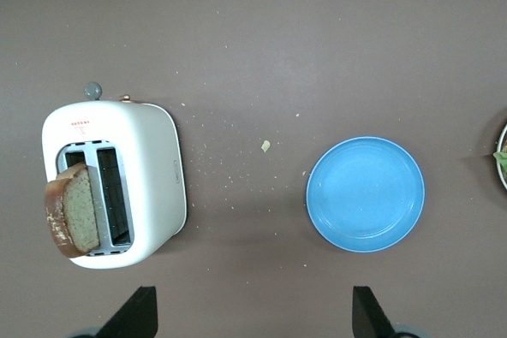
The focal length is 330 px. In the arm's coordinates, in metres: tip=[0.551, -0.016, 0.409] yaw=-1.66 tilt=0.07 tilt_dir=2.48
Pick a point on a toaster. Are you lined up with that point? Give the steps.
Toaster: pixel (126, 140)
Spot straight below the gripper: (280, 167)
Offset right in the picture ≈ -0.188 m
Offset up in the picture ≈ 0.062 m
Picture right, in the arm's axes = (cos(yaw), sin(yaw)) = (cos(-1.66), sin(-1.66)) = (-0.089, -0.996)
Picture up, in the arm's axes = (-sin(yaw), cos(yaw)) = (0.996, -0.089)
Move = offset right × picture right + offset up × picture up = -0.188 × (-0.089, -0.996) + 0.062 × (0.996, -0.089) = (0.078, 0.182) m
Goal = tip + move = (0.551, -0.016) + (0.078, 0.182) = (0.629, 0.166) m
Distance to move = √(0.078² + 0.182²) = 0.198 m
Lined up (within 0.02 m)? 0.198 ≥ 0.02, so no
